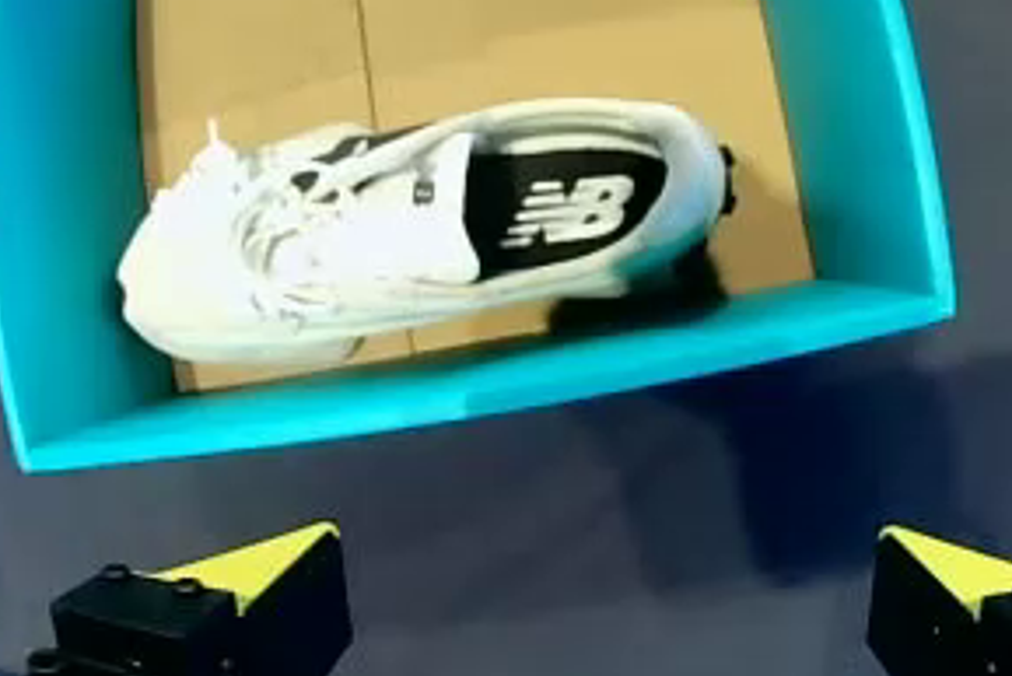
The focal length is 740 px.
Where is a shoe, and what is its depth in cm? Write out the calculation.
Location: (309, 243)
Endpoints: (413, 131), (432, 319)
Span in the image = √((432 − 413)² + (319 − 131)²) = 189 px
Actual span ≈ 7.1 cm
Depth = focal length × actual span / span in the image = 740 × 7.1 / 189 = 27.8 cm
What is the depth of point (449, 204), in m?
0.25
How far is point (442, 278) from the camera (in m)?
0.25
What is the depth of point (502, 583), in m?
0.37
